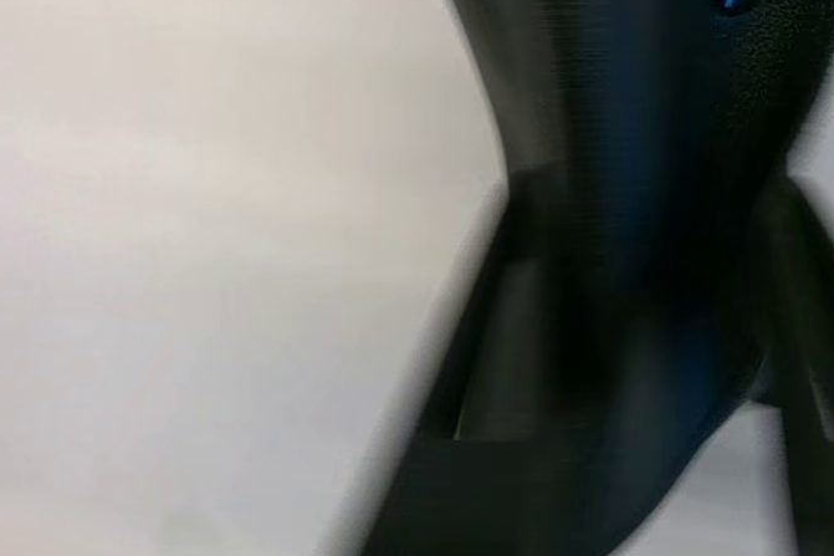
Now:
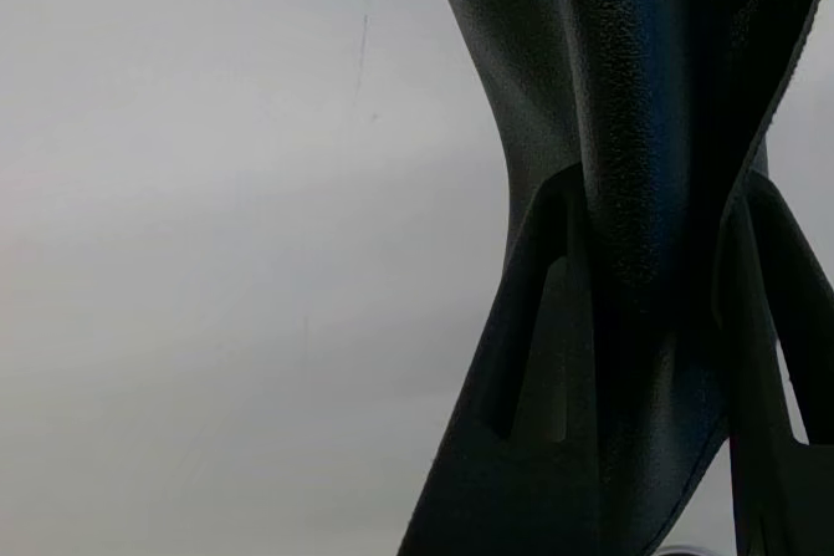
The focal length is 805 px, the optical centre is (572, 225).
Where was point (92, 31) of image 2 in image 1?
out of view
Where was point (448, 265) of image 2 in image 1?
out of view
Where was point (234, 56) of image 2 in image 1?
out of view
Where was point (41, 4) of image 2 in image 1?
out of view
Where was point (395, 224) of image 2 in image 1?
out of view
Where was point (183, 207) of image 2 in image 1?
out of view
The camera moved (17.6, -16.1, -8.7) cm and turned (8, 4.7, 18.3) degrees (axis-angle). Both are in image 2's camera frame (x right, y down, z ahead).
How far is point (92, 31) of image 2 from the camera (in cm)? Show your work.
Same point in image 1: out of view, so can't triangulate
Depth ≈ 24.1 cm
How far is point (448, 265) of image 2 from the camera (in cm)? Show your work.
Same point in image 1: out of view, so can't triangulate
Depth ≈ 23.4 cm
